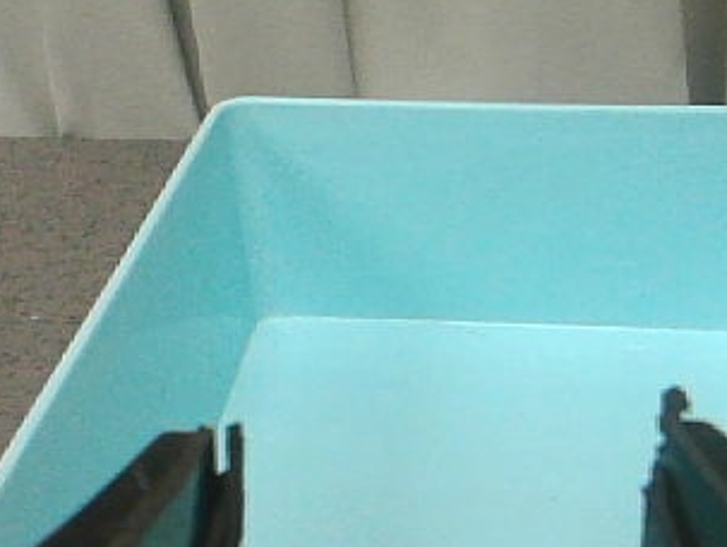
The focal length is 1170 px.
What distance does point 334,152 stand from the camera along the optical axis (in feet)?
1.541

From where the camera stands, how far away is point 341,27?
24.55 inches

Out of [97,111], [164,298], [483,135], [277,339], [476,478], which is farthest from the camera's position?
[97,111]

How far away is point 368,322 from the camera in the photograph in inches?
20.05

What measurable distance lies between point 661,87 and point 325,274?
0.794ft

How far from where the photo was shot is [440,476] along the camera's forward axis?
1.390ft

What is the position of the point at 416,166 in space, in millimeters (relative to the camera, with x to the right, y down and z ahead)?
(21, -43, 468)

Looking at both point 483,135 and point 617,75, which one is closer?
point 483,135

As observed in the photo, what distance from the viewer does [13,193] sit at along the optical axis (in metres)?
0.630

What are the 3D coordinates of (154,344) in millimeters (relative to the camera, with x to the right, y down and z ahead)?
(-66, 22, 382)

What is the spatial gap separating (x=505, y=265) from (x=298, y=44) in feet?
0.667

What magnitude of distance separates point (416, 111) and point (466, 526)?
15.9 cm

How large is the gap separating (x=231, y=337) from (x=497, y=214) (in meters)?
0.118

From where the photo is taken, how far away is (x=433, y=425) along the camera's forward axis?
449 mm

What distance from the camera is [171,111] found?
67.4cm

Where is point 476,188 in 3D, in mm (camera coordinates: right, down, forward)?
(45, -34, 470)

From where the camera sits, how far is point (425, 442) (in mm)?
441

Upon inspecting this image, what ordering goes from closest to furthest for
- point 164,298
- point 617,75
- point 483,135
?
point 164,298, point 483,135, point 617,75

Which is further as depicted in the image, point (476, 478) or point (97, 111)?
point (97, 111)

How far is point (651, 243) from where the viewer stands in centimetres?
47.3

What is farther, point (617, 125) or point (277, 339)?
point (277, 339)

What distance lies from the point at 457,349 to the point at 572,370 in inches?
1.92

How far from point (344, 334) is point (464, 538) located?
12.9cm
